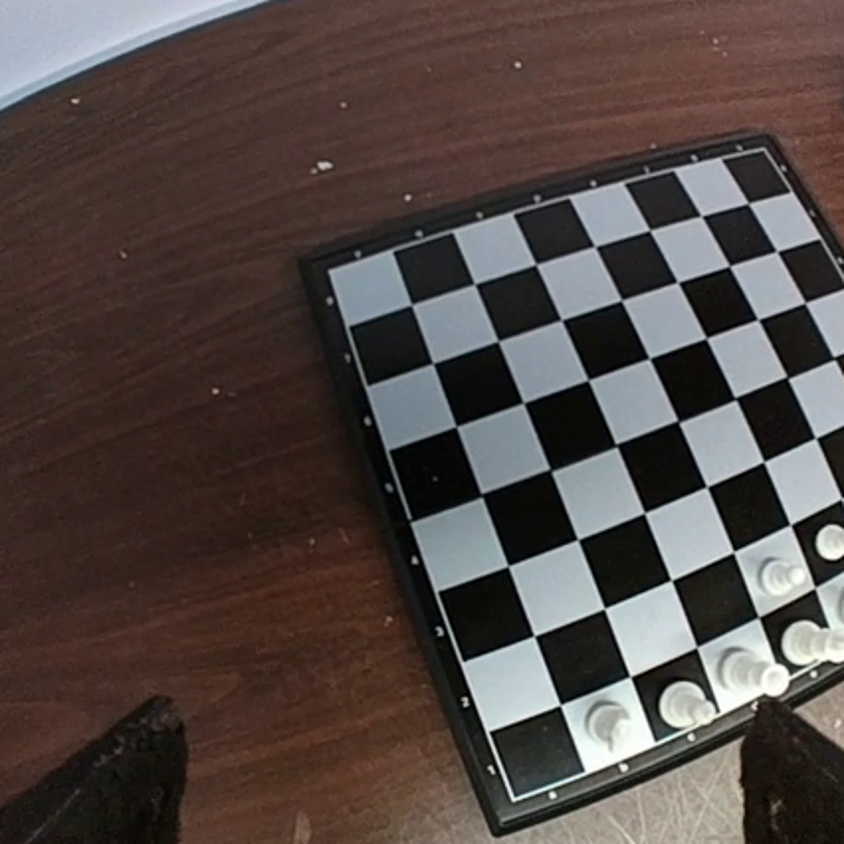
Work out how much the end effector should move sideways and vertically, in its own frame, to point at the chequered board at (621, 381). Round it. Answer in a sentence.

Shift 3 inches to the right and 1 inch down.

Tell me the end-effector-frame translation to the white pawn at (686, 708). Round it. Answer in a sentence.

The fingertips will meet the white pawn at (686, 708) after a gripper-frame move of 3 inches to the right, 5 inches down and 4 inches forward.

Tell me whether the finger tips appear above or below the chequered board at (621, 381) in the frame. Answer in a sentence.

In the frame, the finger tips are below the chequered board at (621, 381).

